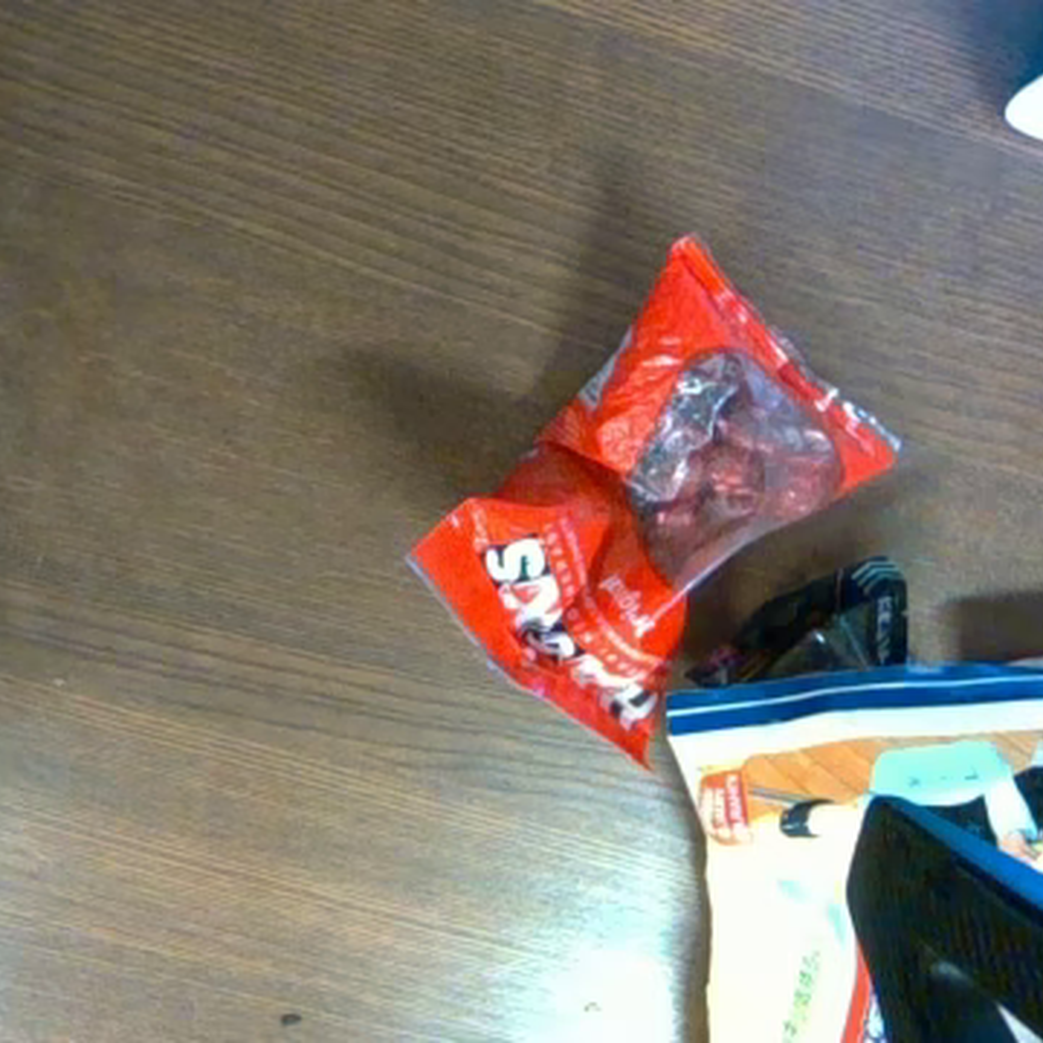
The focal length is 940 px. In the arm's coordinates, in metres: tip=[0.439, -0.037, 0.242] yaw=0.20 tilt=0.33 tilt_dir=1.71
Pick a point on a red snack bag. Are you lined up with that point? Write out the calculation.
Red snack bag: at (705, 444)
Where the gripper would land: (377, 529)
Offset right in the picture ≈ 0.106 m
Offset up in the picture ≈ 0.034 m
Picture right, in the arm's axes = (cos(yaw), sin(yaw)) = (cos(0.20), sin(0.20)) = (0.980, 0.199)
Picture up, in the arm's axes = (-sin(yaw), cos(yaw)) = (-0.199, 0.980)
Move = offset right · picture right + offset up · picture up = 0.106 · (0.980, 0.199) + 0.034 · (-0.199, 0.980) = (0.097, 0.054) m
New position = tip + move = (0.439, -0.037) + (0.097, 0.054) = (0.536, 0.017) m
Distance to move = √(0.097² + 0.054²) = 0.111 m
Lined up (within 0.02 m)? 0.111 ≥ 0.02, so no
